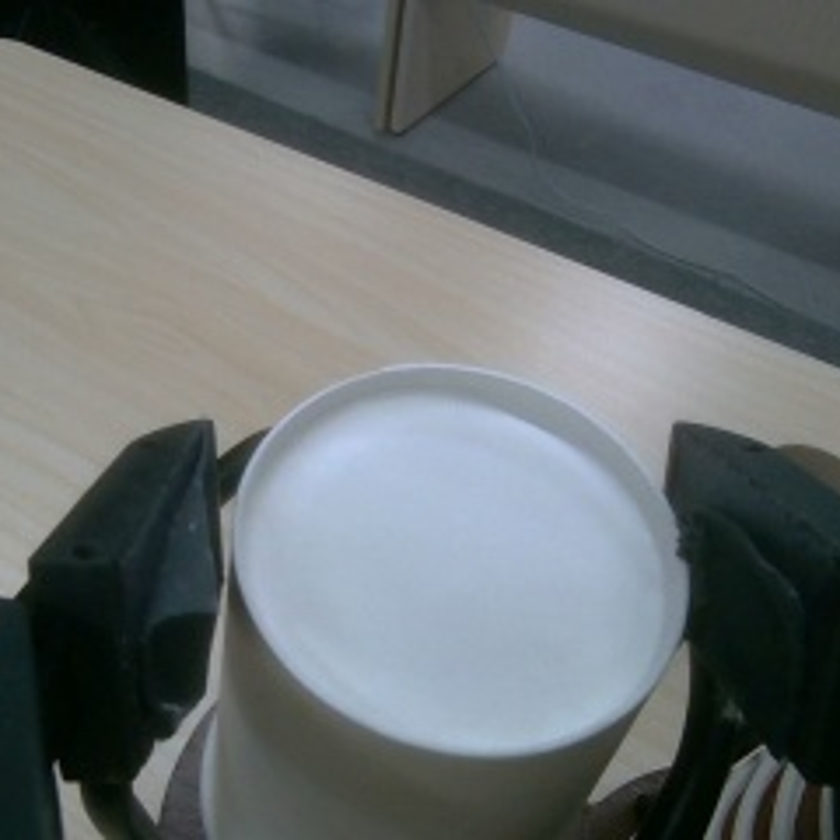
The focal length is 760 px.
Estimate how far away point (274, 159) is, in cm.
43.2
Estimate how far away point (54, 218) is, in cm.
37.5
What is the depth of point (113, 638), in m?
0.07
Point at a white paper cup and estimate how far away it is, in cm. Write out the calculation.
Pixel: (456, 593)
Endpoints: (229, 603), (684, 603)
Apparent size = 684 - 229 = 455 px
Physical size ≈ 4.9 cm
Depth = focal length · physical size / apparent size = 760 · 4.9 / 455 = 8.2 cm
